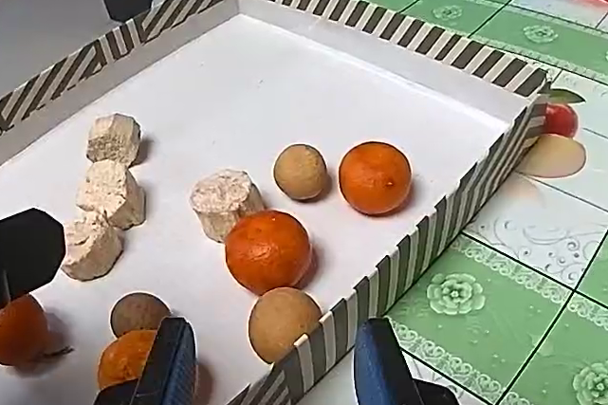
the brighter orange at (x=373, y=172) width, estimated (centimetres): 3.1
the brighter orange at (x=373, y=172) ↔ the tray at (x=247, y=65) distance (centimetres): 14.2
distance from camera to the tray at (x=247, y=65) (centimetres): 34.9
